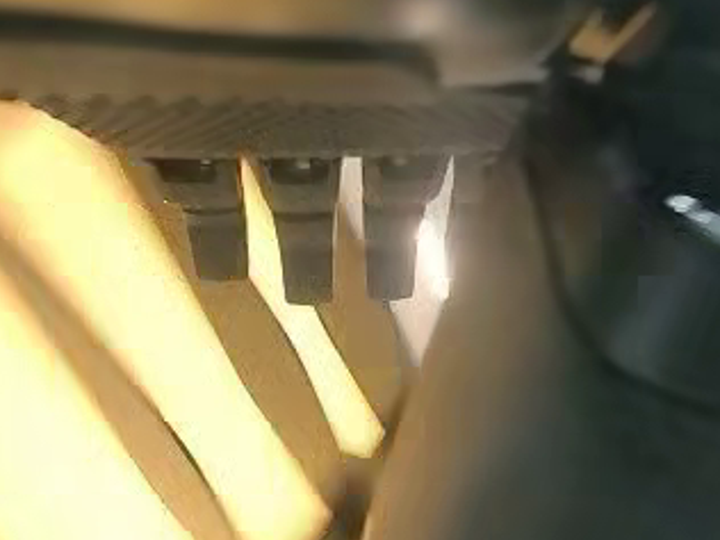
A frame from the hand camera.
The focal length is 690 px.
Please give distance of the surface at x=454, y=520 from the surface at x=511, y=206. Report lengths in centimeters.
I'd say 3 cm.
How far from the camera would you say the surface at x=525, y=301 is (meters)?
The surface at x=525, y=301 sits about 0.06 m away.
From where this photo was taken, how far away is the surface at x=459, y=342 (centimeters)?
7 cm.
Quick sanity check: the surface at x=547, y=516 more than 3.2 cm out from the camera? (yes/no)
yes
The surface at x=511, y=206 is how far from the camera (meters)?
About 0.06 m from the camera.
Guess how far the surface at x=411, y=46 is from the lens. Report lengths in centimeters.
6 cm.
